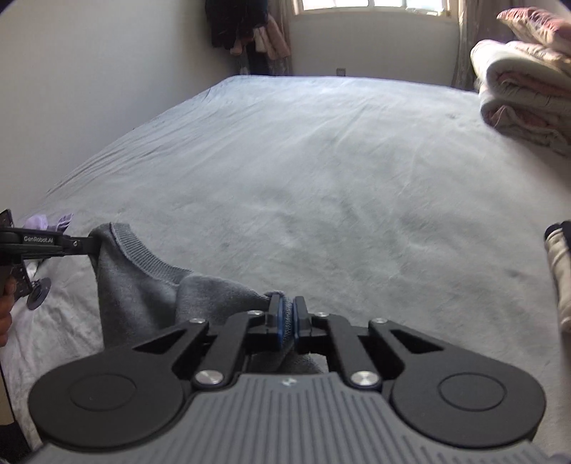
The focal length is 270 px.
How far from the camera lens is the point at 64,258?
40.5 cm

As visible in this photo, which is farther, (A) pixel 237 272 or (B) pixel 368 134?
(B) pixel 368 134

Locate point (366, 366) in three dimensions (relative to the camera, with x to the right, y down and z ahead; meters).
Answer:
(0.020, 0.033, 0.060)

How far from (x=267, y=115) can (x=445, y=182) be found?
59.7 cm

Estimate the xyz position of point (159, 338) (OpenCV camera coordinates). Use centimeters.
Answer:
(-4.0, 3.2, 7.2)

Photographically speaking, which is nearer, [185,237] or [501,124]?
[185,237]

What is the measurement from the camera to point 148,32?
3.967 ft

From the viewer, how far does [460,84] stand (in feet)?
4.64

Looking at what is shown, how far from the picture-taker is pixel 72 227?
48.5 cm

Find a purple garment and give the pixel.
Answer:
(40, 223)

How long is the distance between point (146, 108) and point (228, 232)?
64.91 inches

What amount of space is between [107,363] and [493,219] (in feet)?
1.53

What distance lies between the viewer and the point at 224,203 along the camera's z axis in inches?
17.54

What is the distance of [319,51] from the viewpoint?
1.90 m

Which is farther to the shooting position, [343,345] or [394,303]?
[394,303]

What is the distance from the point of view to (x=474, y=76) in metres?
1.29

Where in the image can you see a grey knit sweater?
(143, 285)

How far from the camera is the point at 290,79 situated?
1234mm

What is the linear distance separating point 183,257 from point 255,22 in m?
2.13
